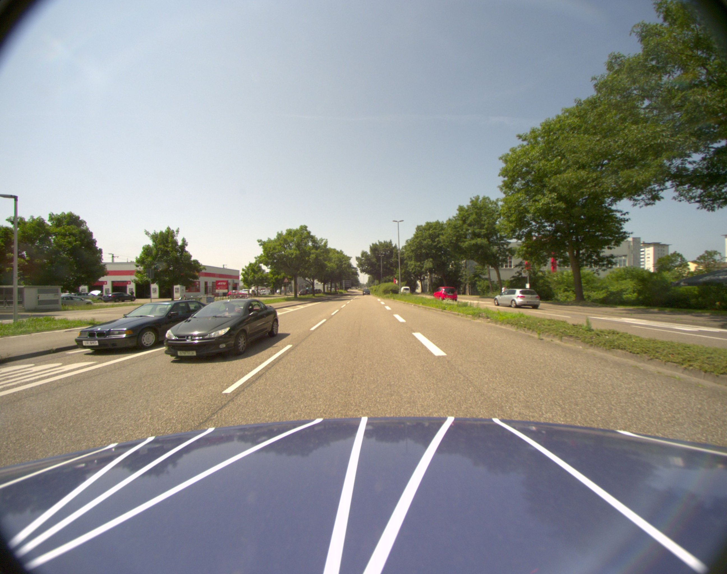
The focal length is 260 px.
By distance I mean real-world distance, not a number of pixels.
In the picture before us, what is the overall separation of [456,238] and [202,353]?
32.4 metres

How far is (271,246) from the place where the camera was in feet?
111

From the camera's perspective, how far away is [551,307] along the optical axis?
64.0 ft

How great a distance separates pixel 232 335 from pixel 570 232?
2579cm

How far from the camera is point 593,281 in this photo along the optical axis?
3511cm

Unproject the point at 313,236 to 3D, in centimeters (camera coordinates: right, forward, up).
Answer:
(-780, 3845, 809)

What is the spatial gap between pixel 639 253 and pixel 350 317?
273 feet

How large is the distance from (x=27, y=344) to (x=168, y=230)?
25.2 meters

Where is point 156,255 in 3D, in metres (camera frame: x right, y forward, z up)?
(-21.97, 26.90, 3.58)

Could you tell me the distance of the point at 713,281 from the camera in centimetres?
1635

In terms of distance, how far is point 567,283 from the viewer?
35.4m

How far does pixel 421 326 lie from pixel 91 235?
3463 cm

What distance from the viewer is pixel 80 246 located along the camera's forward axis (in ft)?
78.9

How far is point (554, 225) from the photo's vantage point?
22140 millimetres

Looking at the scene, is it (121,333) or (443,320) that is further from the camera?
(443,320)

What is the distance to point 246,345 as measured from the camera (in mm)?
6772

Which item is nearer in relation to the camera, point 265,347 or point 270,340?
point 265,347

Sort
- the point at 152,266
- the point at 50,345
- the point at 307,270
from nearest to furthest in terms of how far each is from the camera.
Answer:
the point at 50,345 → the point at 152,266 → the point at 307,270

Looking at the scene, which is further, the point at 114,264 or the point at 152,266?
the point at 114,264

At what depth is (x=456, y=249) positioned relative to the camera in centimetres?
3403

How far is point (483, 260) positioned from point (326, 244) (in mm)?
22281

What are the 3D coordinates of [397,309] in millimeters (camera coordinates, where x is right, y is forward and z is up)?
(2386, 18540, -1436)

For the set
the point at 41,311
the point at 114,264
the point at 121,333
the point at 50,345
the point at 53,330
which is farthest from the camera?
the point at 114,264
